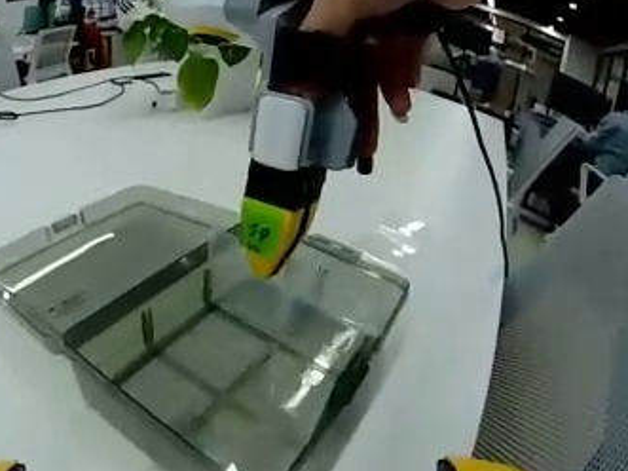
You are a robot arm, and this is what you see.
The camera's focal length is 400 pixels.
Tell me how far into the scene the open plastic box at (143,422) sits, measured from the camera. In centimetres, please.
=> about 12.9 centimeters
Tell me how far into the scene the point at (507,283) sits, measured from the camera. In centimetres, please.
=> about 37.5 centimeters
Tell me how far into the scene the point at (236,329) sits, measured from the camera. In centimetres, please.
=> about 23.6 centimeters
